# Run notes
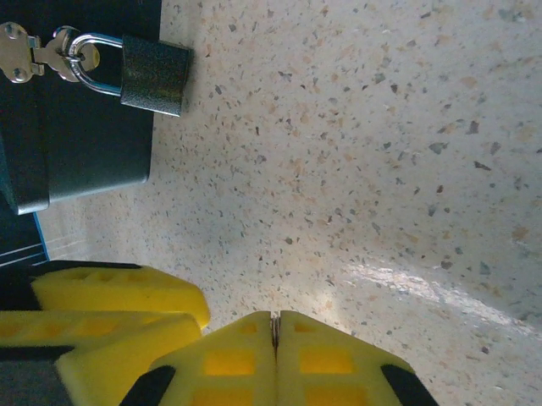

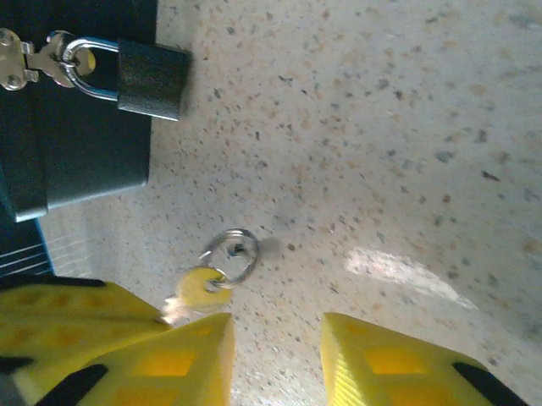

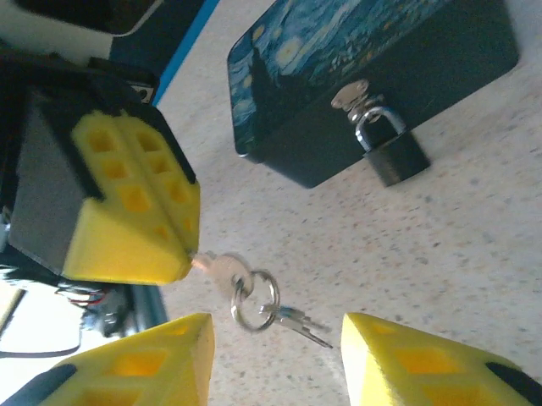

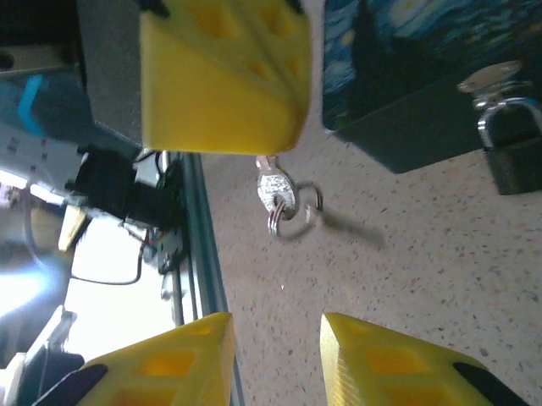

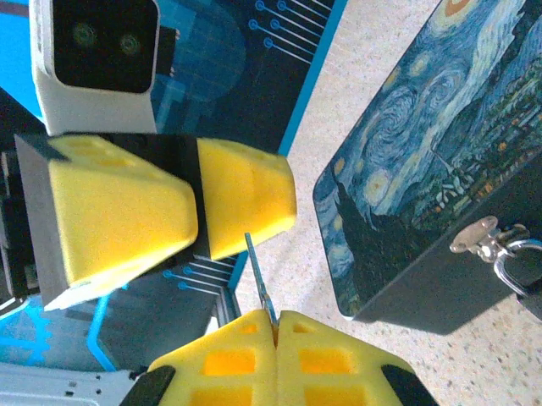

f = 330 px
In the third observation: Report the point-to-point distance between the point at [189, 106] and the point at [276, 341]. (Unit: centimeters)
38.7
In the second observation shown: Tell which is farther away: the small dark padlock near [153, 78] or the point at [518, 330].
small dark padlock near [153, 78]
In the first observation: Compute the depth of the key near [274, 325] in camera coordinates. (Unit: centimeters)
8.1
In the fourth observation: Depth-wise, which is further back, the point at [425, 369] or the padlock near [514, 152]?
padlock near [514, 152]
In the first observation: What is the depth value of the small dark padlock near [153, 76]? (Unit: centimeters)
14.9
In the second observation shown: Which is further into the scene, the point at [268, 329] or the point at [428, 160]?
point at [268, 329]
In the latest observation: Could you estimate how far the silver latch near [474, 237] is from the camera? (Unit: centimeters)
14.3
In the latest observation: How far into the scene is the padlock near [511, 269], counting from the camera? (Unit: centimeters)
15.0
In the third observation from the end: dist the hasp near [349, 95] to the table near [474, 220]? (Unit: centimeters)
10.0
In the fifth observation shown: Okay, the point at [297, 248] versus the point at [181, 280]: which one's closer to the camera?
point at [297, 248]
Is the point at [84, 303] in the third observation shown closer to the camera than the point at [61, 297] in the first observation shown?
no
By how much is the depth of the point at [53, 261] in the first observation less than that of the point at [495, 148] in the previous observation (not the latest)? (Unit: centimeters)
2.8
